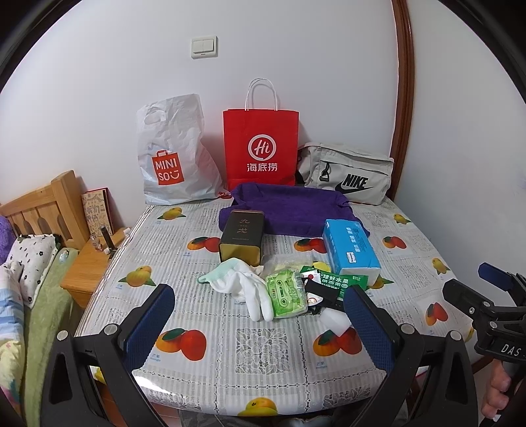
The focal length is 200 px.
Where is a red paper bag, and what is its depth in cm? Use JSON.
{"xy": [260, 147], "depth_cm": 58.6}
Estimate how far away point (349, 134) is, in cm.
69.4
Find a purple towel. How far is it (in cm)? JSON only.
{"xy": [290, 210], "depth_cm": 58.3}
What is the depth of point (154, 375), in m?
0.21
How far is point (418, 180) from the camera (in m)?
0.64
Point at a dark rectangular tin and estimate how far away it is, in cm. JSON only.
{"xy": [243, 237], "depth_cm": 38.1}
